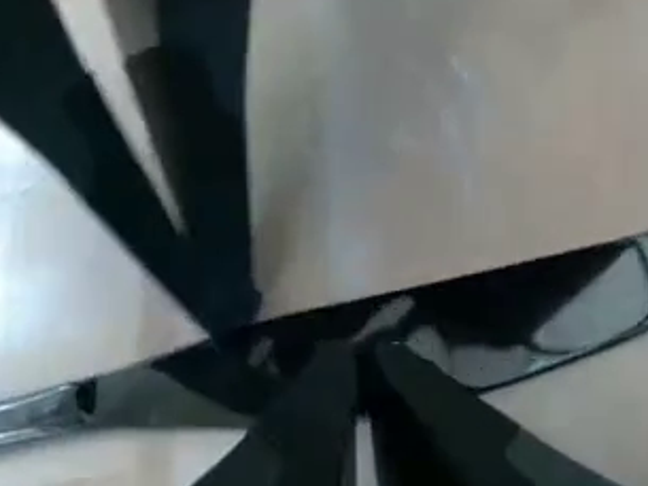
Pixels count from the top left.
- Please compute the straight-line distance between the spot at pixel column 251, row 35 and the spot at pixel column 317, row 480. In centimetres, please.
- 12.1 centimetres
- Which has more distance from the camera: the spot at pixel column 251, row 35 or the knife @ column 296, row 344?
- the spot at pixel column 251, row 35
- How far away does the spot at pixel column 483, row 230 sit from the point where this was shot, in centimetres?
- 11.3 centimetres
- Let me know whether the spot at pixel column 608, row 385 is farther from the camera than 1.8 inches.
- yes
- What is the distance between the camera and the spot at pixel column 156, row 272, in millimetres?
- 128 millimetres
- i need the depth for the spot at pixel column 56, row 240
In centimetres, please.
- 16.9 centimetres
